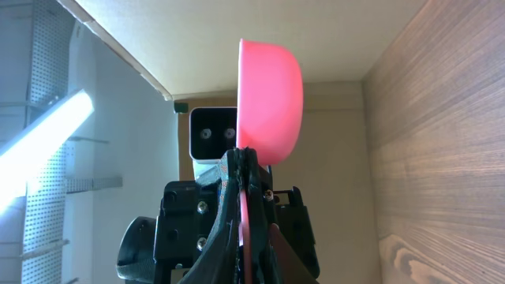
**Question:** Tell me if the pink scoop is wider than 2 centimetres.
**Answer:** Yes.

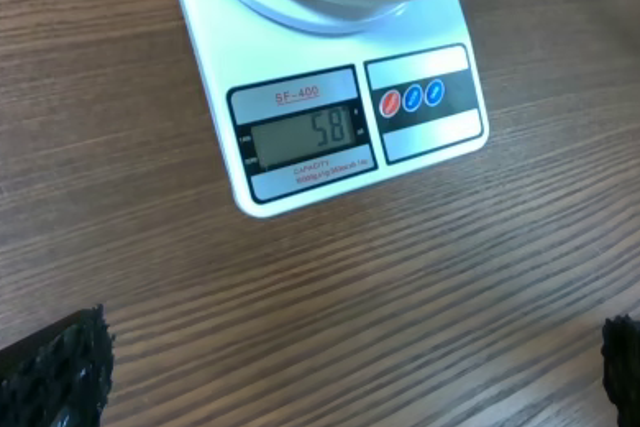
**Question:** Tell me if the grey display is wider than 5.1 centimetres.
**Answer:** No.

